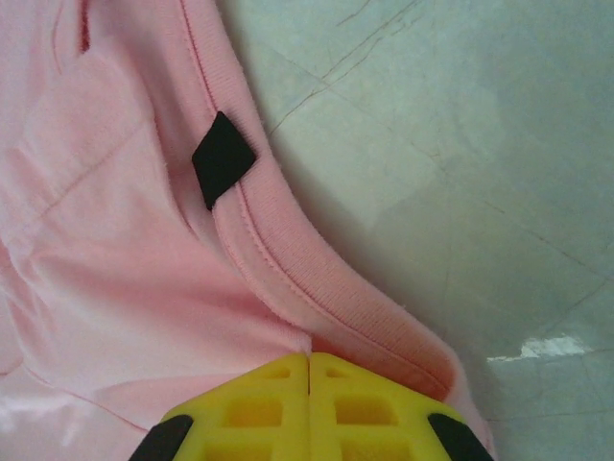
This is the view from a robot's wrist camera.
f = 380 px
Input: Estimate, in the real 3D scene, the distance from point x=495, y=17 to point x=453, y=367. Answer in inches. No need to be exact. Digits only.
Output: 3
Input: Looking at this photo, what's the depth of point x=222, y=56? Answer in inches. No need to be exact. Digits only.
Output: 4
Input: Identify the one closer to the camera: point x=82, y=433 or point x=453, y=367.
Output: point x=453, y=367
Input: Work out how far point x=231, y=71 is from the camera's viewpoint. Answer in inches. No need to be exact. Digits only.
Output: 4
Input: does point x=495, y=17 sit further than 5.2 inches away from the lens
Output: no
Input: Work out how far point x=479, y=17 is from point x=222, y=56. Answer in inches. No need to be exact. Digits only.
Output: 2
